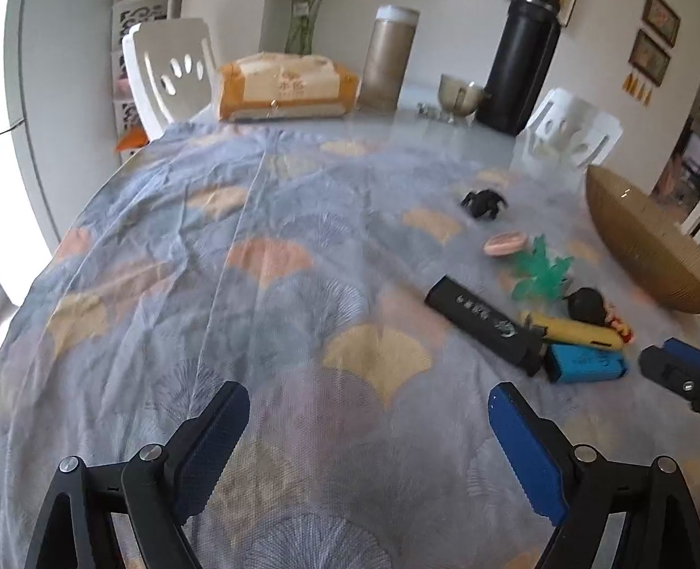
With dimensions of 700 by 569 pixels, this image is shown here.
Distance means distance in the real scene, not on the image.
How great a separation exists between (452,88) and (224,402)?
67.1cm

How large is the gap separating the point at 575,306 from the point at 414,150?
0.265 metres

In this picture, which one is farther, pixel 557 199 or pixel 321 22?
pixel 321 22

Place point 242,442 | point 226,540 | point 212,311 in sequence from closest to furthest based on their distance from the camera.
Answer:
point 226,540, point 242,442, point 212,311

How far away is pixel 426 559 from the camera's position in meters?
0.089

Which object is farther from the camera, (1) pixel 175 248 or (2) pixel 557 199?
(2) pixel 557 199

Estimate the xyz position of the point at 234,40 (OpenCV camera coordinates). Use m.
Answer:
(-0.300, -0.620, 0.620)

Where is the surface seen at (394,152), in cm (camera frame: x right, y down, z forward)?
(5.0, -15.2, 35.1)

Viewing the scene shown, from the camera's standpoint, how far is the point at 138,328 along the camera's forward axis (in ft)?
0.461

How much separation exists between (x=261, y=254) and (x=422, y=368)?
115 millimetres

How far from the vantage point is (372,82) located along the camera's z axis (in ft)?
1.467

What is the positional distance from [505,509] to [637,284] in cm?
31.3

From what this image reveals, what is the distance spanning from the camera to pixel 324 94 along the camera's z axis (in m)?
0.384

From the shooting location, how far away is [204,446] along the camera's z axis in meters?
0.074

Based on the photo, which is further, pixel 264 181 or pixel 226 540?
pixel 264 181

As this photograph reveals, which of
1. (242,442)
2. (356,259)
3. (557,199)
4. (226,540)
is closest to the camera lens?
(226,540)

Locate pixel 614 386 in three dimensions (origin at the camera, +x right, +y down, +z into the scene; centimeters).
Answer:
(18.0, 6.8, 16.0)

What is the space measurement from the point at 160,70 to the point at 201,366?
0.582 metres

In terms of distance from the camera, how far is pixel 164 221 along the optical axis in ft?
0.665

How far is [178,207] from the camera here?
21.6 cm

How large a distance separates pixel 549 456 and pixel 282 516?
9.2 cm

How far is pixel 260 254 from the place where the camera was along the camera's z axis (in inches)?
7.61

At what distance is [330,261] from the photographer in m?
0.198
